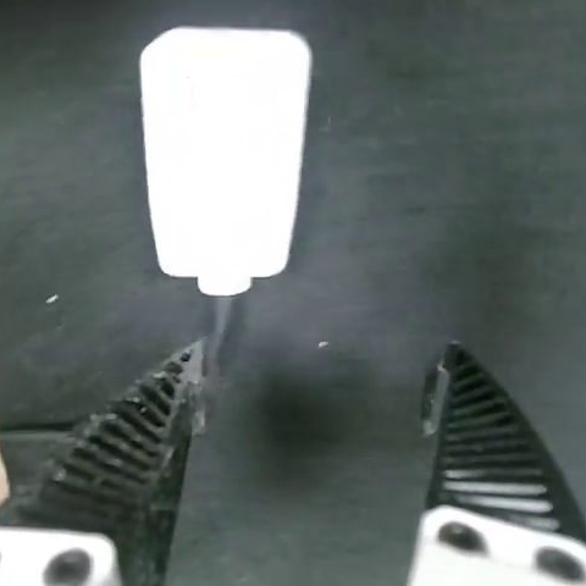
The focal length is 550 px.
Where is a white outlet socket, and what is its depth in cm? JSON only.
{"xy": [225, 153], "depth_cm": 11.4}
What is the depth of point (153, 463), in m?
0.093
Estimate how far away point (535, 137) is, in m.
0.127
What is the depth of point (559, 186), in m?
0.132
